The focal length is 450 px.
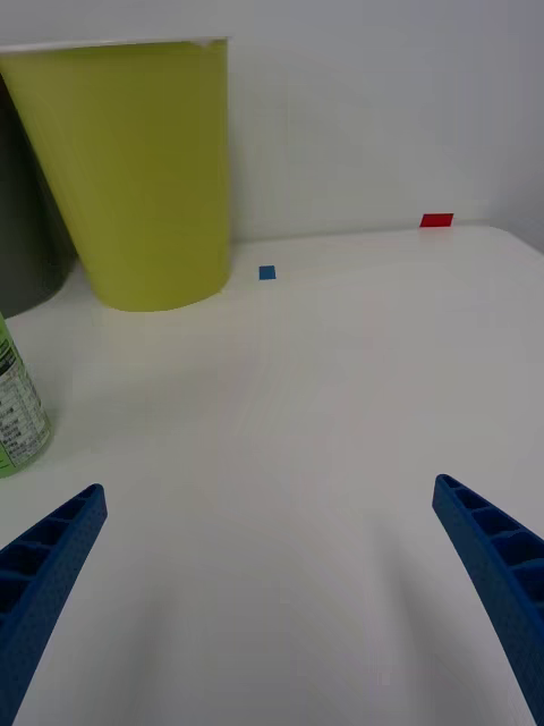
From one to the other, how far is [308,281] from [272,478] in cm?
28.0

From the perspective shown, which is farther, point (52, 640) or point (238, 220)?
point (238, 220)

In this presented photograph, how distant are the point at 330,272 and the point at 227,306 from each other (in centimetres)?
13.6

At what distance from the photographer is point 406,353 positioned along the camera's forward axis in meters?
0.378

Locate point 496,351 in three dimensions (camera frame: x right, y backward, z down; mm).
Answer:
(194, -375, -13)

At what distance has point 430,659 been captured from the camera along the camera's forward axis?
191 millimetres

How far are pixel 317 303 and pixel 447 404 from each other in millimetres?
181

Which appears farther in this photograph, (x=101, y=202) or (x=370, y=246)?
(x=370, y=246)

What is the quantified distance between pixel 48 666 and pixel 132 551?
0.060 meters

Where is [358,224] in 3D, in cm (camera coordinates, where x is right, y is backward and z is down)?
(12.5, -61.0, -19.5)

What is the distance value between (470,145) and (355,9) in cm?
21.2

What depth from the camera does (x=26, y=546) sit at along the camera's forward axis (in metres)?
0.111

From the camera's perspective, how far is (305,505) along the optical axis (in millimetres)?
259

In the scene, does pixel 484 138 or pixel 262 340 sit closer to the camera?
pixel 262 340

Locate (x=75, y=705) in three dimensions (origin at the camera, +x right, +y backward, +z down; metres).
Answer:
(-0.080, -0.184, 0.142)

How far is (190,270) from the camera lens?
44.8cm

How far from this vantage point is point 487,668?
187 millimetres

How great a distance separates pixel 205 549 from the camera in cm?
24.0

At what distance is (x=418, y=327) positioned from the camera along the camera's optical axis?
0.412 m

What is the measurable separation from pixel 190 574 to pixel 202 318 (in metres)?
0.268

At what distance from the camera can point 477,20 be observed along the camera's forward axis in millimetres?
477

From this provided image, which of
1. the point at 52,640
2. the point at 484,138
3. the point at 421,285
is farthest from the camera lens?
the point at 484,138

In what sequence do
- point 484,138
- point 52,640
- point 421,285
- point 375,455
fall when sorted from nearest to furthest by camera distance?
point 52,640 < point 375,455 < point 421,285 < point 484,138
